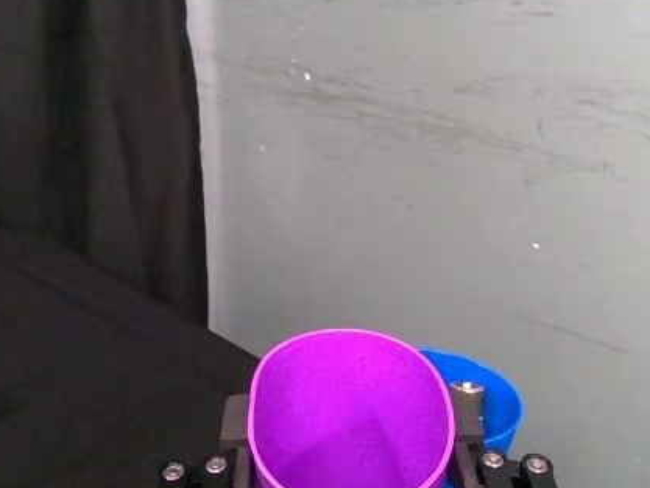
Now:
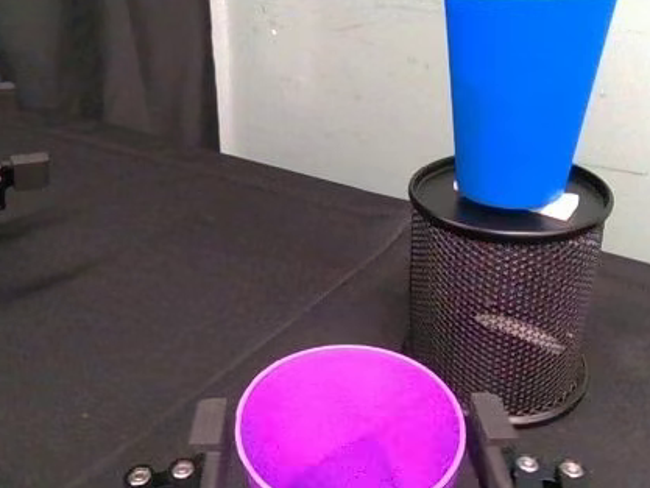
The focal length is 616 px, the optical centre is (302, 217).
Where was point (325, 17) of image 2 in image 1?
[311, 144]
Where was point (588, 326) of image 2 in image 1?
out of view
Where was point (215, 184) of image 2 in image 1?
[167, 369]
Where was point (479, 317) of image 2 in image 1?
out of view
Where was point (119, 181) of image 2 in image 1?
[72, 355]
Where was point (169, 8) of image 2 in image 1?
[157, 123]
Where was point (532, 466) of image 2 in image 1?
on the gripper
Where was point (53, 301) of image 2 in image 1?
out of view
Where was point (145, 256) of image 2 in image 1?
out of view
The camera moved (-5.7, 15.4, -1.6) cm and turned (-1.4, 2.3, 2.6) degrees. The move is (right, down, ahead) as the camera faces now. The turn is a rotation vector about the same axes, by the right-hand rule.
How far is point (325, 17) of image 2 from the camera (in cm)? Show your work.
In image 1: (311, 144)
Lens distortion: small
Corrected for the turn = (311, 144) rotated by (1.4, -2.3, -2.6) degrees = (283, 129)
Parallax in y = 129 − 17 = 112 px
Pixels from centre = 129 − 217 = -88 px
Depth = (focal length × move down − pixels from centre × move ahead) / parallax = (616 × 15.4 − (-88) × (-1.6)) / 112 = (9486.4 − 140.8) / 112 = 9345.6 / 112 = 83.4 cm
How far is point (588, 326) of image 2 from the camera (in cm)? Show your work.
In image 1: out of view, so can't triangulate
Estimated depth ≈ 33.6 cm
